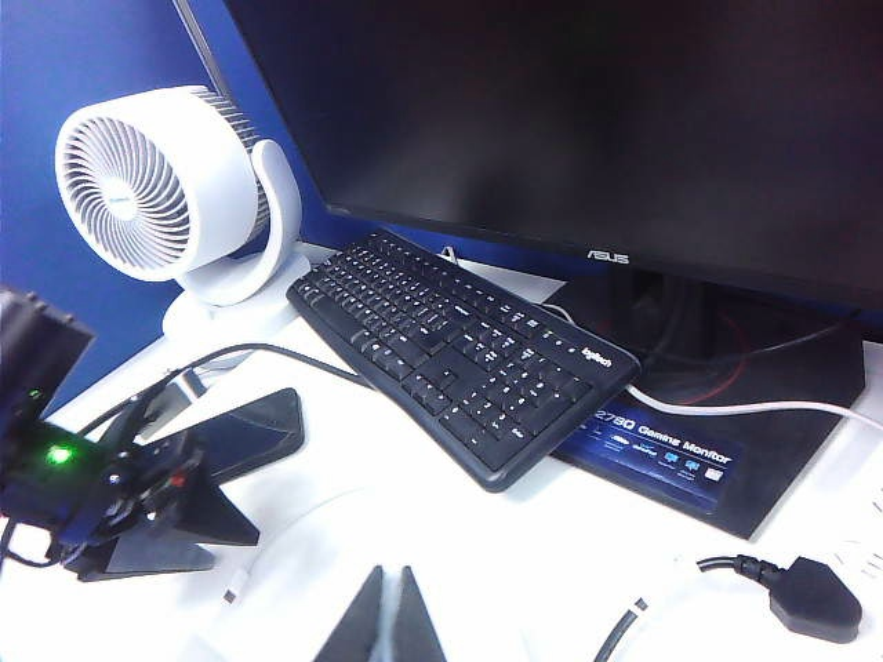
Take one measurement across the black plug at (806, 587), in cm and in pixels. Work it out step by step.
Physical span ≈ 3.6 cm
Edges: (775, 615), (829, 567)
Span in pixels = √((829 - 775)² + (615 - 567)²) = 72 px
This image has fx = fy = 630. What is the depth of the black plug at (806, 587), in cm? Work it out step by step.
Depth = focal length · physical span / span in pixels = 630 · 3.6 / 72 = 31.5 cm
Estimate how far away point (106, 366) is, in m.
0.852
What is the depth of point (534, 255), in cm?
64.9
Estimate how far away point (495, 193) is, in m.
0.435
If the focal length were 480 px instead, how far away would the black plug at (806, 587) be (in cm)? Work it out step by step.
Depth = focal length · physical span / span in pixels = 480 · 3.6 / 72 = 24.0 cm
